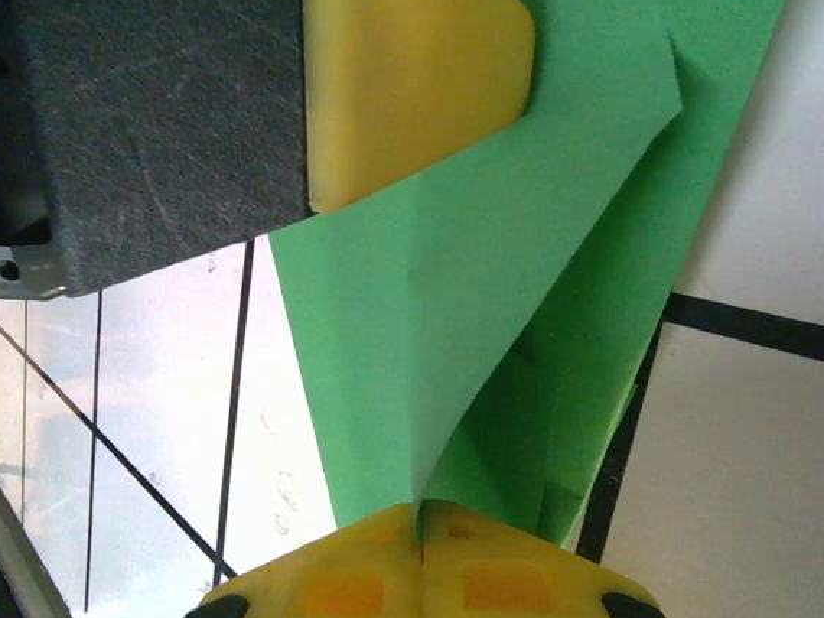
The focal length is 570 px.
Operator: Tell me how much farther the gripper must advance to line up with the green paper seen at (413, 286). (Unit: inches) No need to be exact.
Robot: 1 inch
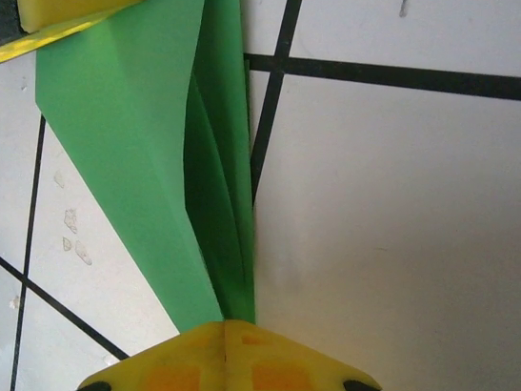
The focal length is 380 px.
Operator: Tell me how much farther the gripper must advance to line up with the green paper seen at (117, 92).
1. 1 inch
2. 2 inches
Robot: 2
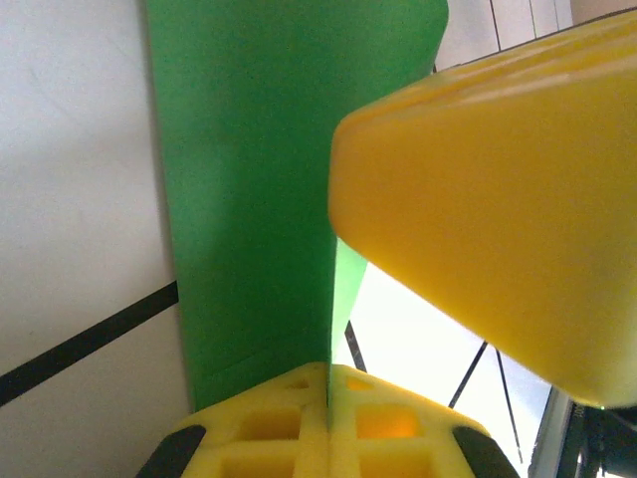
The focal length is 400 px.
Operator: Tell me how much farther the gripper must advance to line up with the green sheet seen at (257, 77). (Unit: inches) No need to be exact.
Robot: 1 inch
